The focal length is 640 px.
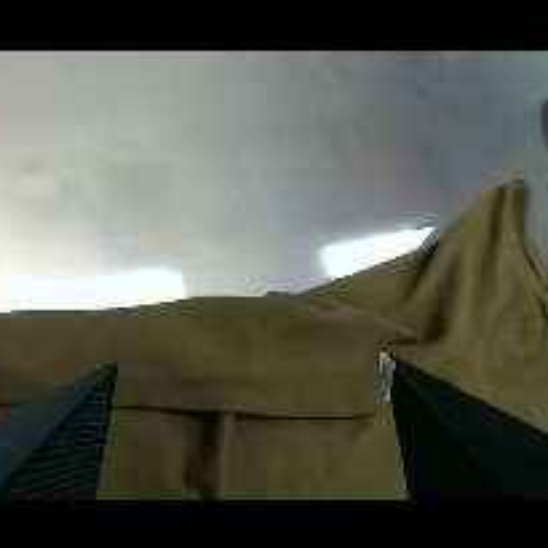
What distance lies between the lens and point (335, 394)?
0.48m

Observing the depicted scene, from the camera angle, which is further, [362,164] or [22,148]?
[362,164]

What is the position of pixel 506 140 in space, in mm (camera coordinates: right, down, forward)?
(272, -157, 768)

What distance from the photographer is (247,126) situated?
0.51 metres

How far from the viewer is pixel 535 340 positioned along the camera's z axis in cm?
66.2

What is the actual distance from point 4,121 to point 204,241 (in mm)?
151

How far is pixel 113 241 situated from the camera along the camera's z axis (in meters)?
0.41

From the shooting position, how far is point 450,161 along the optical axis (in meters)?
0.68

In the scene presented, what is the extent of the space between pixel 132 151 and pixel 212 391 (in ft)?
0.56

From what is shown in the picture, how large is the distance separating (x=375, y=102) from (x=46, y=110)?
33.7cm

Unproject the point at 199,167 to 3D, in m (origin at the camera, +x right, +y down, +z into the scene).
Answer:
(-0.055, -0.078, 0.471)

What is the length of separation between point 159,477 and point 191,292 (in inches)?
4.84

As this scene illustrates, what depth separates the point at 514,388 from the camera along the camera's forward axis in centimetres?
62.4

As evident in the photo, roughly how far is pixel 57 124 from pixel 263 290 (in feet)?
0.59

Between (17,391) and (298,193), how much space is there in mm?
277

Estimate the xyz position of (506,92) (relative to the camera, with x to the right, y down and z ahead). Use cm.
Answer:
(28.5, -22.3, 80.4)

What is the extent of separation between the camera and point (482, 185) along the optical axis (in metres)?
0.70

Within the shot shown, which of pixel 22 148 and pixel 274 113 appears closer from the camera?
pixel 22 148

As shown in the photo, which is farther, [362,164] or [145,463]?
[362,164]

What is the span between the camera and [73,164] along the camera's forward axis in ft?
1.33

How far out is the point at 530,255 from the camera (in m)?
0.69
